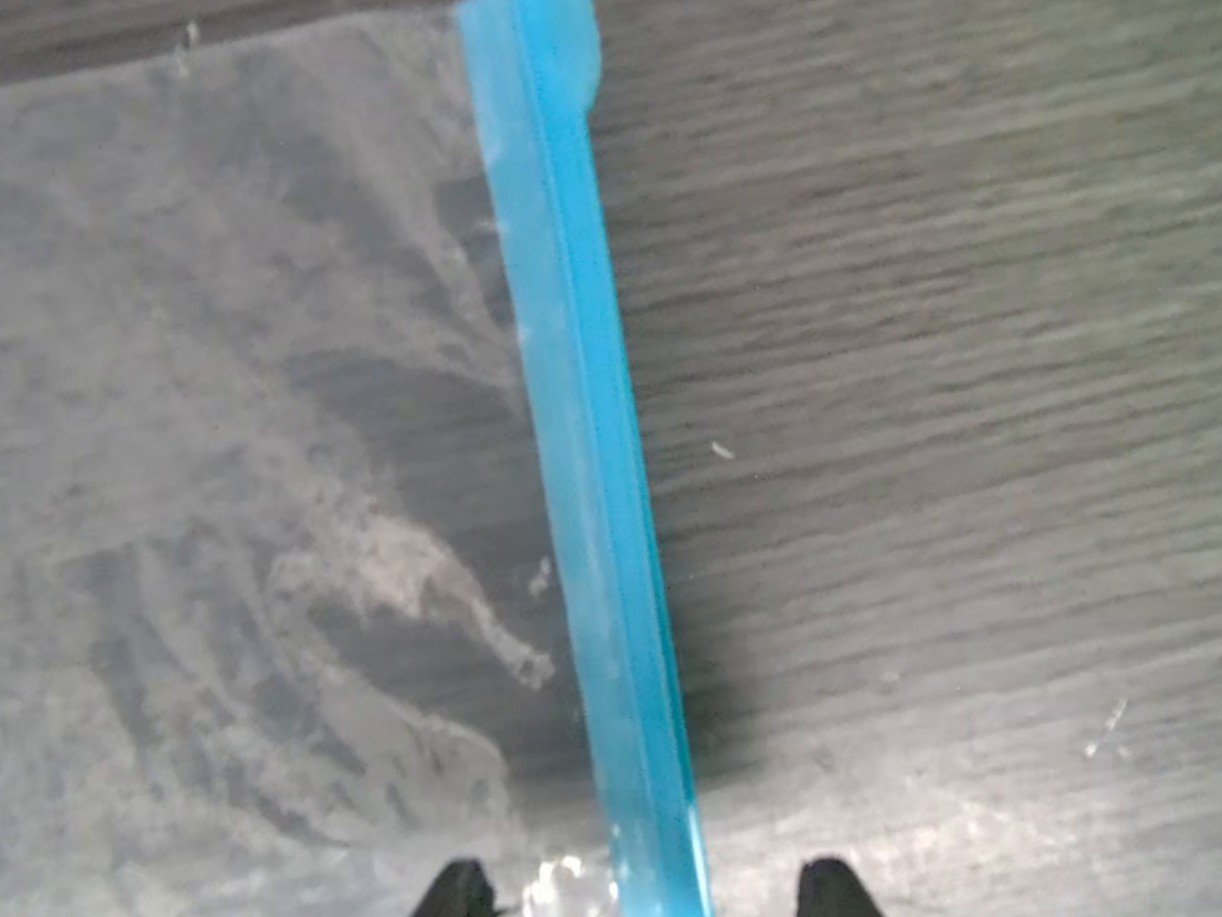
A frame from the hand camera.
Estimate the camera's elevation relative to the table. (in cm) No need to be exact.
About 10 cm
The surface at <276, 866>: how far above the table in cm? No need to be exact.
About 0 cm
